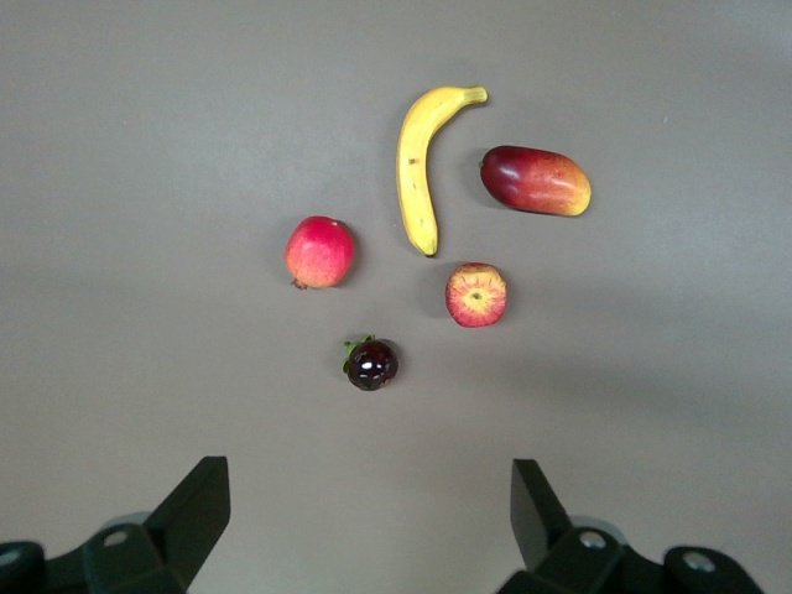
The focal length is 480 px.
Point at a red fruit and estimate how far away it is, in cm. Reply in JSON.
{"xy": [319, 248], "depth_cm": 51.4}
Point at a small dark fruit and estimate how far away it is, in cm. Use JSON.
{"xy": [373, 361], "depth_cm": 55.1}
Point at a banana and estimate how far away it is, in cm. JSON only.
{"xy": [438, 105], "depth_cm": 51.1}
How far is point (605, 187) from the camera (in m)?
0.542
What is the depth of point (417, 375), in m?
0.597
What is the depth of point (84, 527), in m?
0.674
